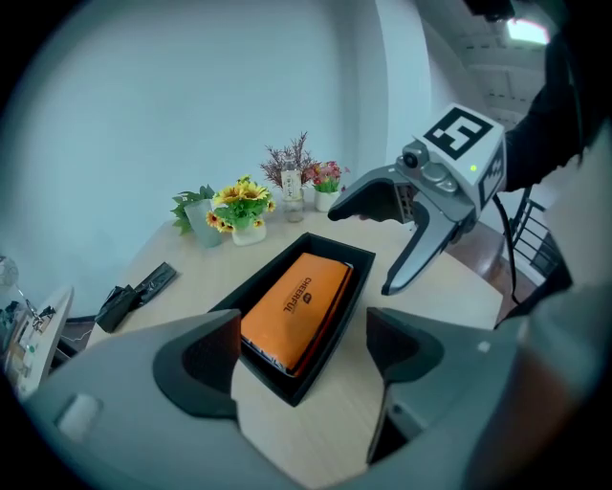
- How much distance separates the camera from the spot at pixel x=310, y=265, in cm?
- 21.0 cm
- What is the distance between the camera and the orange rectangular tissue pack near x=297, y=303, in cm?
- 15.9 cm
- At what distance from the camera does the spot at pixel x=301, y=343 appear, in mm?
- 124 mm
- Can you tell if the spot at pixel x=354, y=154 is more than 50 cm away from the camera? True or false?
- True
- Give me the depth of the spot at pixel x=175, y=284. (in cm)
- 28.9 cm
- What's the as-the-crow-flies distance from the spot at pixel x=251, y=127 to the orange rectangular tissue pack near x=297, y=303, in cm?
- 89.7 cm
